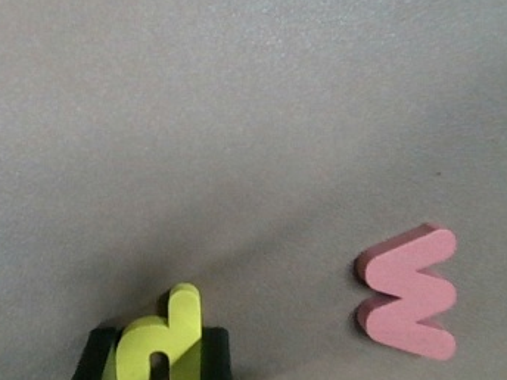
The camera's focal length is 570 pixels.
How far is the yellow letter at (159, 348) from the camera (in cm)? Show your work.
Actual size ≈ 2.1 cm
Opposite edges: (118, 348), (199, 348)
Size in pixels = 199 - 118 = 81 px
Depth = focal length * actual size / size in pixels = 570 * 2.1 / 81 = 14.8 cm
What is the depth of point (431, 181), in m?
0.153
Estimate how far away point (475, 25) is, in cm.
14.9
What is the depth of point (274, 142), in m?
0.152
